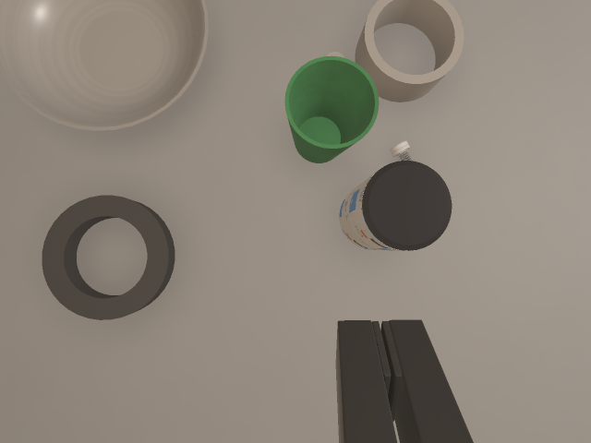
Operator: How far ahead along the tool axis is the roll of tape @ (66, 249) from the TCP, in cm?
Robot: approximately 23.7 centimeters
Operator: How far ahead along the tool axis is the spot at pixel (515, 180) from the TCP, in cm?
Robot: approximately 31.0 centimeters
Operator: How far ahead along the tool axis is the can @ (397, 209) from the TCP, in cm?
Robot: approximately 17.9 centimeters
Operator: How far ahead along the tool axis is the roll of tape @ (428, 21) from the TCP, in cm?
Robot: approximately 37.8 centimeters
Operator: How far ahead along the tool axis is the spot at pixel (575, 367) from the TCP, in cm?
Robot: approximately 20.5 centimeters
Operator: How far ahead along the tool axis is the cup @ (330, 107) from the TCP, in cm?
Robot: approximately 31.5 centimeters
